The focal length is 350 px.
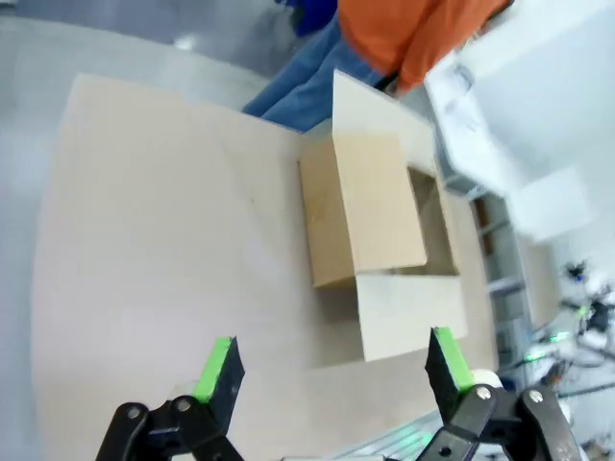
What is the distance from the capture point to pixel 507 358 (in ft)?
6.906

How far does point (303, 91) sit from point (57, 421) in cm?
133.2

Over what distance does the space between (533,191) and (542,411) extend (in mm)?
2434

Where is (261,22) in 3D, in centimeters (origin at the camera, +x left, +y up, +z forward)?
(38.7, 165.2, 215.9)

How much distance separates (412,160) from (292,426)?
0.569 m

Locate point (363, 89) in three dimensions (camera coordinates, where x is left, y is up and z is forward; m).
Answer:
(-0.097, 0.313, 0.634)

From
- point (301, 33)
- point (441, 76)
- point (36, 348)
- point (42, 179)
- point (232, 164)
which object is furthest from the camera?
point (301, 33)

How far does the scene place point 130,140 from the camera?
444 mm

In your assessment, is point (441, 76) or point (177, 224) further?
point (441, 76)

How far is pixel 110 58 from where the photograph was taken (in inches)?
52.37

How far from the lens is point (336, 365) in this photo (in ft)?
1.889

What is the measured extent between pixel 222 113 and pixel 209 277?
0.290 meters

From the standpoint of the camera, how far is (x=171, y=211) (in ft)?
1.512

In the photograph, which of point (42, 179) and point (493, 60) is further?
point (493, 60)

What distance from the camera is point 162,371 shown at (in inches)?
15.39

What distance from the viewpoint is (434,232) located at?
701 millimetres

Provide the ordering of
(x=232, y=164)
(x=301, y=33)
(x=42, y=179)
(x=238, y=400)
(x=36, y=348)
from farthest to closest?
1. (x=301, y=33)
2. (x=42, y=179)
3. (x=232, y=164)
4. (x=238, y=400)
5. (x=36, y=348)

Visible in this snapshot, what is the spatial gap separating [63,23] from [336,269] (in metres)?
1.874

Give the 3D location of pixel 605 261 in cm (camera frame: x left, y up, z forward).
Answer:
(-257.6, -11.9, 231.3)

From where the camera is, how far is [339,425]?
1.785 ft

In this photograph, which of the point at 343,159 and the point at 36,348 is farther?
the point at 343,159

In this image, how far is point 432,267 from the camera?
0.696 meters

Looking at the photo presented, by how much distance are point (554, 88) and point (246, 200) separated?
235.0 centimetres
